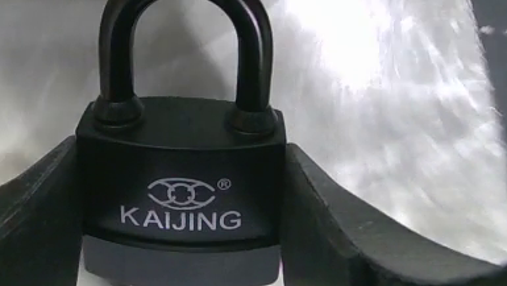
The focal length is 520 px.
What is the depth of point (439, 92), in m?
0.19
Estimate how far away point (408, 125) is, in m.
0.19
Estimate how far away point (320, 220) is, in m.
0.09
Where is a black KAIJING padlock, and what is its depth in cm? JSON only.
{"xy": [182, 174], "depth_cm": 12.5}
